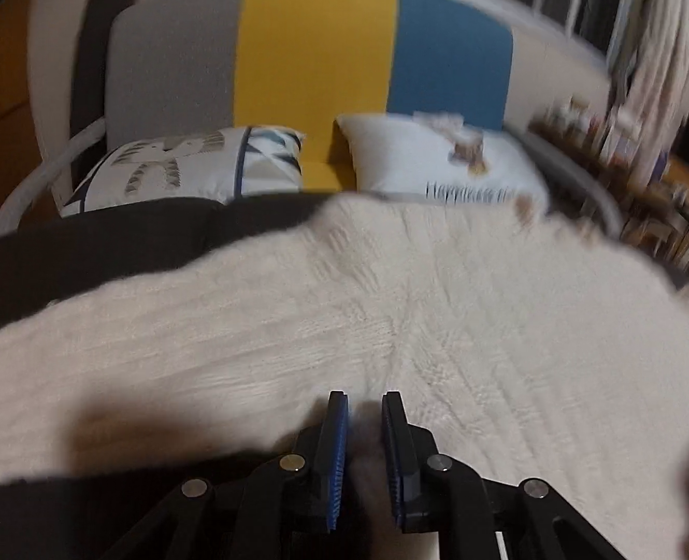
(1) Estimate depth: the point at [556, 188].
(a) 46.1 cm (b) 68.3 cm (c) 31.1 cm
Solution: b
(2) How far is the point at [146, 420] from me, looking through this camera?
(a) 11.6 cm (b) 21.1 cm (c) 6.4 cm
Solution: a
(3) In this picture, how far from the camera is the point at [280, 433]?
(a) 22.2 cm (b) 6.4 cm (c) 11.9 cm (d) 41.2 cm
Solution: c
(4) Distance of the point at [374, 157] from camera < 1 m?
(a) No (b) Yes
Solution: b
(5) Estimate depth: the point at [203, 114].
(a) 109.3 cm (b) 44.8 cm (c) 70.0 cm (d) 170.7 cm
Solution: c
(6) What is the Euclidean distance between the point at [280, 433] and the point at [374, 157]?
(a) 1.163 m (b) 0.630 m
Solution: b
